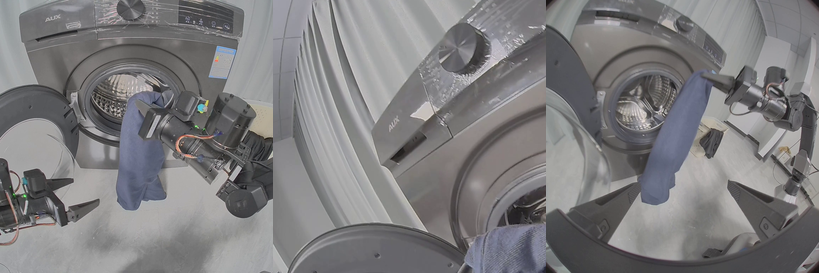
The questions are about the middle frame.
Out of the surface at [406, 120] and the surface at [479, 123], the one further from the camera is the surface at [406, 120].
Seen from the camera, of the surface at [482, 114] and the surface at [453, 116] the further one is the surface at [453, 116].
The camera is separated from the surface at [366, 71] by 1.284 m.
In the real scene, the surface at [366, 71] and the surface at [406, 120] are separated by 1.094 m, point to point.
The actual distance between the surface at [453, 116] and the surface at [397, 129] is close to 0.125 m.
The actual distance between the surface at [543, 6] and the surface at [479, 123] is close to 0.147 m.
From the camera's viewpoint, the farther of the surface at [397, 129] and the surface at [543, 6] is the surface at [397, 129].
